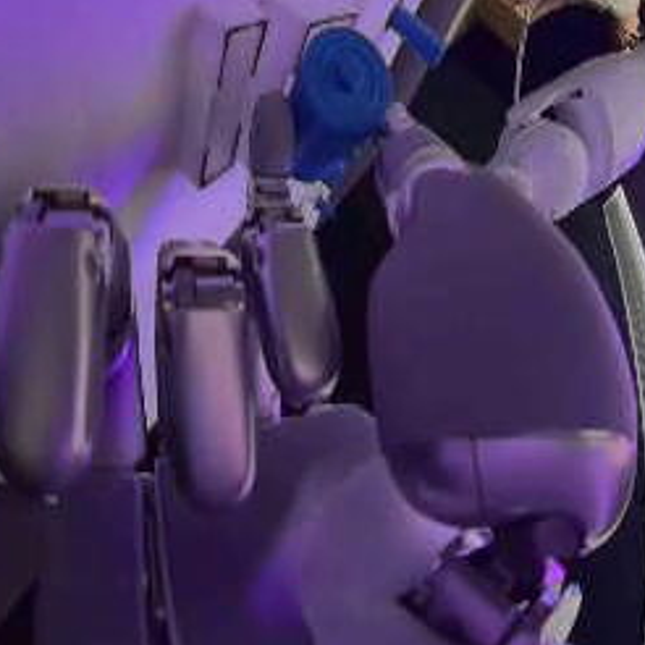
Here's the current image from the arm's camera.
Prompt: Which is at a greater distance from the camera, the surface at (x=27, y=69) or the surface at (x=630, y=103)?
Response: surface at (x=630, y=103)

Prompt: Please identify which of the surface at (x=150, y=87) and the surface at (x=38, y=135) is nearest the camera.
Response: surface at (x=38, y=135)

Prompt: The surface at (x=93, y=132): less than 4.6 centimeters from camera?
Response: no

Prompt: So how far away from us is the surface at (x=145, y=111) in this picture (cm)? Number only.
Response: 8.7

